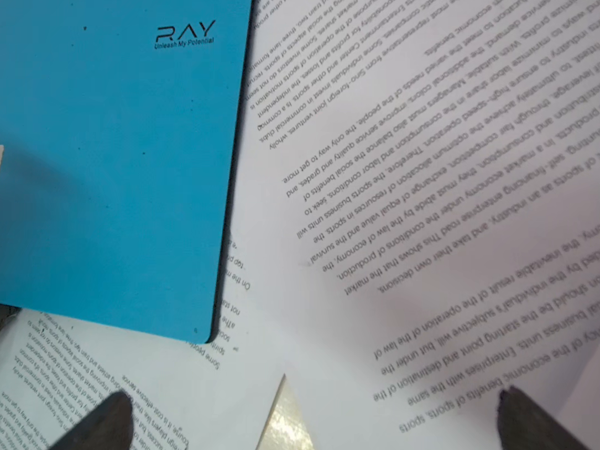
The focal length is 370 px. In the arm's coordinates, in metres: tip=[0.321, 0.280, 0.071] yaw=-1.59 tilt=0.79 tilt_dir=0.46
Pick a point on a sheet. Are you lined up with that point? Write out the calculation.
Sheet: at (512, 38)
Going straight down, the gripper lands at: (373, 366)
Error right in the image ≈ 0.062 m
Error up in the image ≈ 0.119 m
Image right, in the arm's axes = (cos(yaw), sin(yaw)) = (cos(-1.59), sin(-1.59)) = (-0.019, -1.000)
Image up, in the arm's axes = (-sin(yaw), cos(yaw)) = (1.000, -0.019)
Move = error right × image right + error up × image up = 0.062 × (-0.019, -1.000) + 0.119 × (1.000, -0.019) = (0.118, -0.064) m
Goal = tip + move = (0.321, 0.280) + (0.118, -0.064) = (0.439, 0.216) m
Distance to move = √(0.118² + (-0.064)²) = 0.134 m
Lined up (within 0.02 m)? 0.134 ≥ 0.02, so no
